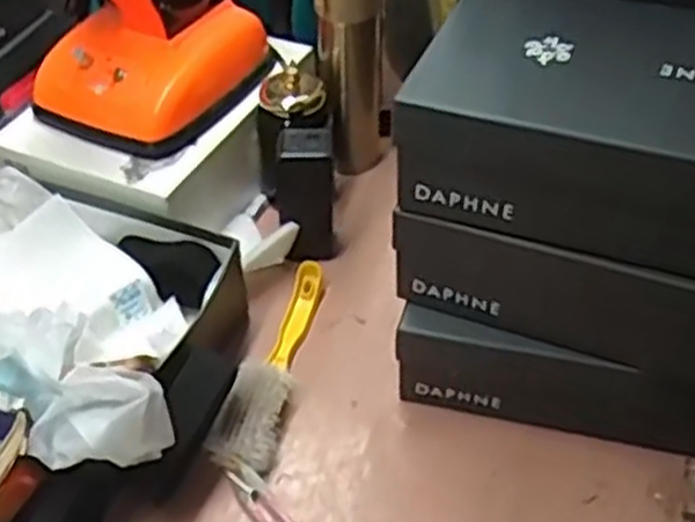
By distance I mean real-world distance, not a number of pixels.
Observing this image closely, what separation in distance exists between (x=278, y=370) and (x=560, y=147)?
31.8cm

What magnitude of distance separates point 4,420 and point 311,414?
0.894 ft

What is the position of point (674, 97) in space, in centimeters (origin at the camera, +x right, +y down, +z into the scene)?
(22.3, -11.1, 63.9)

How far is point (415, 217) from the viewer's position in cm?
68.5

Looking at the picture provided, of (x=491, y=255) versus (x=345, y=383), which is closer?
(x=491, y=255)

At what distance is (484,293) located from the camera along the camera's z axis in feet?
2.34

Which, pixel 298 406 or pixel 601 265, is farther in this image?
pixel 298 406

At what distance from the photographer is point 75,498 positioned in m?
0.67

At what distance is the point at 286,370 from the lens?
78.3 cm

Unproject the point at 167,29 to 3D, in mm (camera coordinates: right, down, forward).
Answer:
(-176, -224, 890)

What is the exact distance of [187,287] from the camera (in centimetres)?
83.6

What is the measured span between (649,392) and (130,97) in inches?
21.24

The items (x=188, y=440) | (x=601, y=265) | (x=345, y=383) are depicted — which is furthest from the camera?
(x=345, y=383)

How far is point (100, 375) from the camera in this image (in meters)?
0.64

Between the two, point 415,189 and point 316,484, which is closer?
point 415,189

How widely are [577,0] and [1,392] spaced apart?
0.52 metres

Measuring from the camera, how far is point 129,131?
885 mm

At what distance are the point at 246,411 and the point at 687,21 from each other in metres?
0.46

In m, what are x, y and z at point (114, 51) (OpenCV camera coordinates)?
(-0.230, -0.205, 0.896)

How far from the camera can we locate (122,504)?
2.301 feet

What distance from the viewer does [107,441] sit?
612 mm

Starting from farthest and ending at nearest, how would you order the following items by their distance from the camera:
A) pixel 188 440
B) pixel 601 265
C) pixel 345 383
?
1. pixel 345 383
2. pixel 188 440
3. pixel 601 265

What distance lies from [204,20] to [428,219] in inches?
16.39
